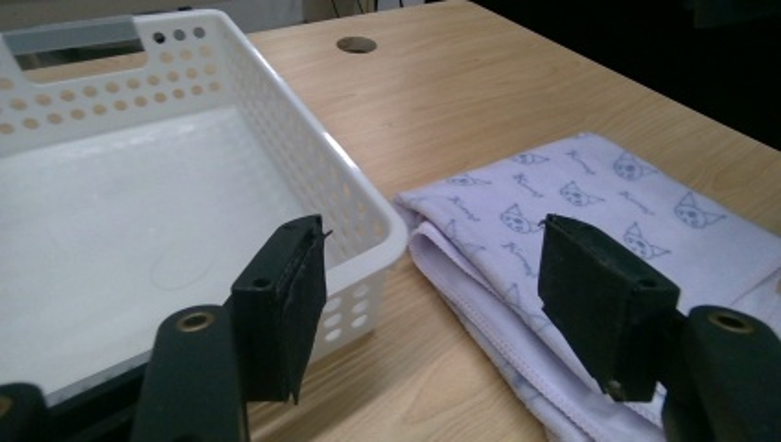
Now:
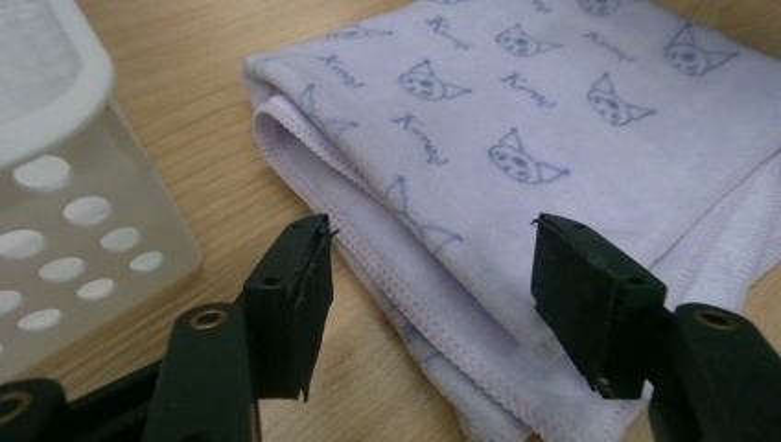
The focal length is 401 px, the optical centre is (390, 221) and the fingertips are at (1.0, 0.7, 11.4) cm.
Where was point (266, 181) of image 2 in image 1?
[408, 274]
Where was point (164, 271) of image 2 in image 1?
[361, 328]
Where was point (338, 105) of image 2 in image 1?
[470, 234]
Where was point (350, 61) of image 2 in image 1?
[468, 202]
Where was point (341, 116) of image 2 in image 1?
[474, 242]
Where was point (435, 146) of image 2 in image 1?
[530, 264]
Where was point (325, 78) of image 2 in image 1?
[456, 213]
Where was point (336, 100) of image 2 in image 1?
[467, 230]
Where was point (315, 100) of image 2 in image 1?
[457, 230]
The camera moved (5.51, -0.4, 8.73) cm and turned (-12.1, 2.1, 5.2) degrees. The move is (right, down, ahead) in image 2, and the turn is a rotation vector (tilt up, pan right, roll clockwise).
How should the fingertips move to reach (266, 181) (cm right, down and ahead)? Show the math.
Match in image 1: (408, 274)
Lens distortion: small
Corrected for the turn = (408, 274) rotated by (12.1, -2.1, -5.2) degrees = (394, 188)
Disparity in x = 394 - 266 = 128 px
Pixels from centre = 394 - 390 = 4 px
Depth = (focal length * move right - pixels from centre * move ahead) / disparity = (401 * 5.51 - 4 * 8.73) / 128 = (2209.51 - 34.92) / 128 = 2174.59 / 128 = 17.0 cm
Right of the camera = (x - centre x) * depth / focal length = (266 - 390) * 17.0 / 401 = -5.3 cm
Down from the camera = (y - centre y) * depth / focal length = (181 - 221) * 17.0 / 401 = -1.7 cm
From the fingertips = (right, down, depth) - fingertips = (-5.3, -1.7, 17.0) - (1.0, 0.7, 11.4) = (-6.3, -2.4, 5.6) cm
If I closed now, would that point be between the fingertips? no
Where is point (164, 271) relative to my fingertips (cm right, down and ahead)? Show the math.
Match in image 1: (361, 328)
Lens distortion: small
Corrected for the turn = (361, 328) rotated by (12.1, -2.1, -5.2) degrees = (353, 244)
Disparity in x = 353 - 164 = 189 px
Pixels from centre = 353 - 390 = -37 px
Depth = (focal length * move right - pixels from centre * move ahead) / disparity = (401 * 5.51 - (-37) * 8.73) / 189 = (2209.51 - (-323.01)) / 189 = 2532.52 / 189 = 13.4 cm
Right of the camera = (x - centre x) * depth / focal length = (164 - 390) * 13.4 / 401 = -7.6 cm
Down from the camera = (y - centre y) * depth / focal length = (271 - 221) * 13.4 / 401 = 1.7 cm
From the fingertips = (right, down, depth) - fingertips = (-7.6, 1.7, 13.4) - (1.0, 0.7, 11.4) = (-8.6, 1.0, 2.0) cm
If I closed now, would that point be between the fingertips? no
